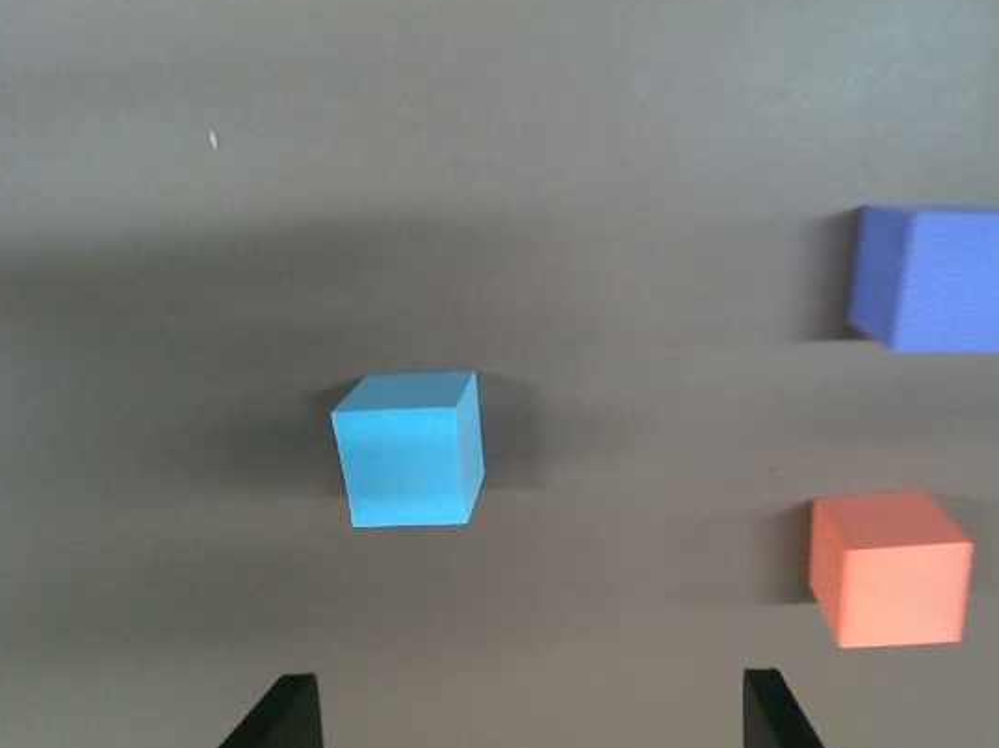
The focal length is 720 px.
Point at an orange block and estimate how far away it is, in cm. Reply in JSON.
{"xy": [892, 559], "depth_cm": 36.0}
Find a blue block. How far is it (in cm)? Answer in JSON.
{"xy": [409, 427], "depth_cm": 33.5}
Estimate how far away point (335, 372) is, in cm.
39.6
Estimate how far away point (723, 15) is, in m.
0.33
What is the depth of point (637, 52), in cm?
33.5
